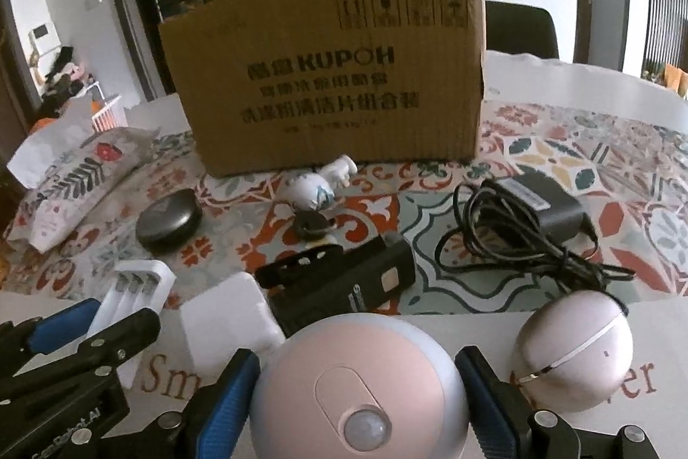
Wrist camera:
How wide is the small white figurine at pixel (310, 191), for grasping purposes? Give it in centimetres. That'd be about 2.5 centimetres.
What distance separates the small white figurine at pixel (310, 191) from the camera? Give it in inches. About 8.2 inches.
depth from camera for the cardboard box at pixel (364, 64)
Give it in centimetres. I'd say 18.7 centimetres.
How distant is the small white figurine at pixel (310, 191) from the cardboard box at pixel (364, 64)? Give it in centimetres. About 9.1 centimetres apart.
